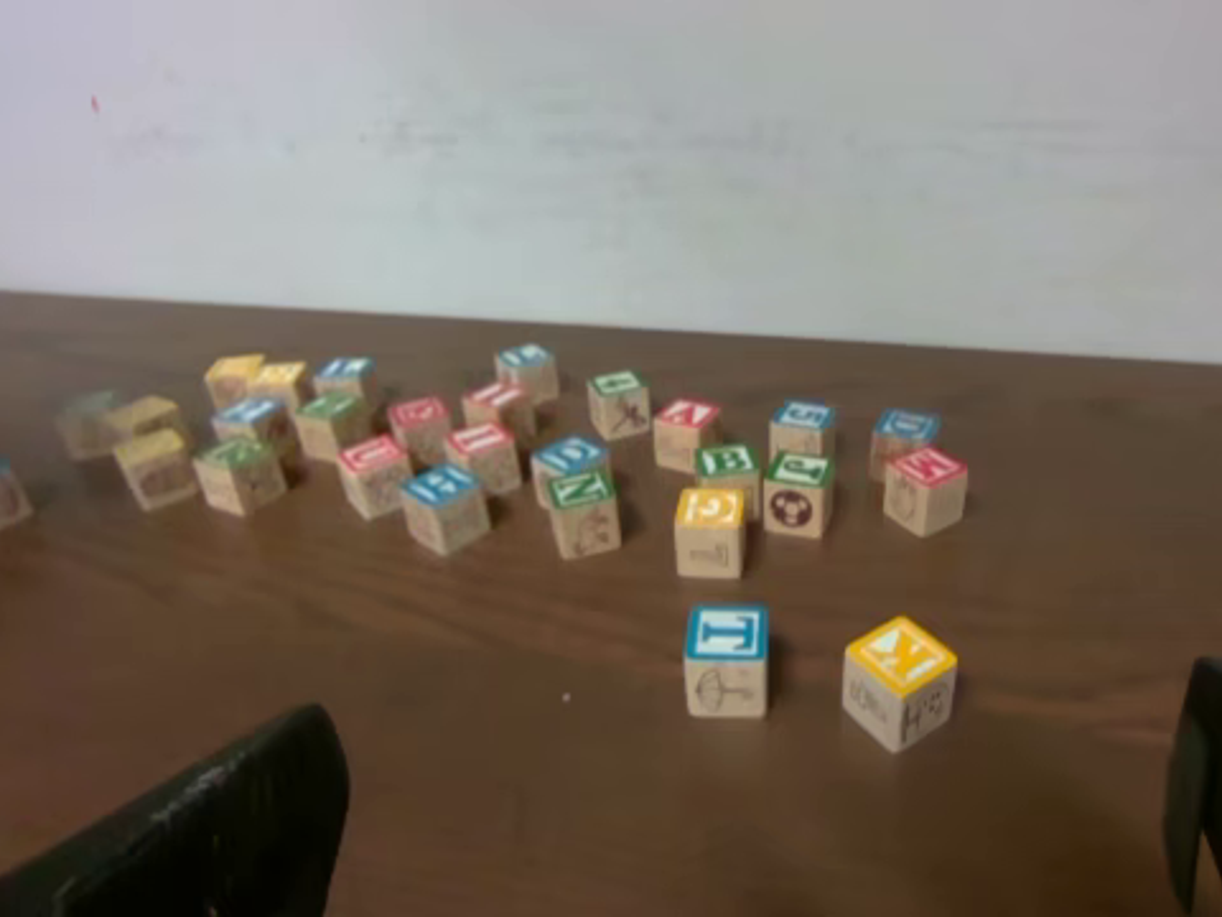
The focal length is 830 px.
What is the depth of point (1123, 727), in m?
0.31
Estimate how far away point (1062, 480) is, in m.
0.45
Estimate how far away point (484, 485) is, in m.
0.45
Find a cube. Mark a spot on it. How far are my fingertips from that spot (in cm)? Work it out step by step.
Where the fingertips would meet: pixel (733, 758), depth: about 9.5 cm
Cube: pixel (899, 663), depth: about 29.7 cm
Ahead = object depth - fingertip depth = 29.7 - 9.5 = 20.2 cm
Right of the fingertips: about 5.9 cm
Down from the fingertips: about 4.0 cm
Straight-line distance = sqrt(ahead^2 + right^2 + down^2) = sqrt(20.2^2 + 5.9^2 + 4.0^2) = 21.4 cm
